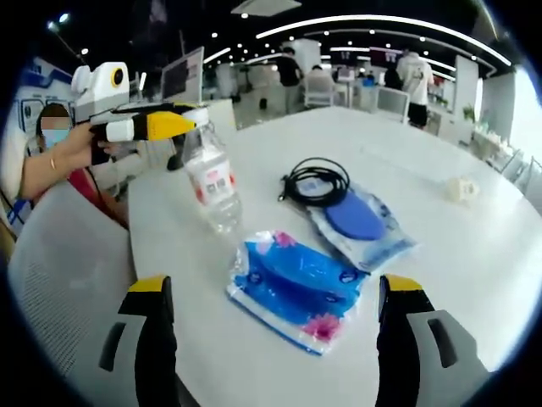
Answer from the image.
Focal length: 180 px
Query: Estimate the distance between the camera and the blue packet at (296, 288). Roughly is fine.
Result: 16 cm.
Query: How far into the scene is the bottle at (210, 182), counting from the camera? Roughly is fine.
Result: 20 cm.
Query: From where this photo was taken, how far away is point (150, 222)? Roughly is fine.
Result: 29 cm.
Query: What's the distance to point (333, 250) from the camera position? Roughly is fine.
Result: 22 cm.
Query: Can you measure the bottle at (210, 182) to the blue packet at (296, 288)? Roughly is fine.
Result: 15 cm.
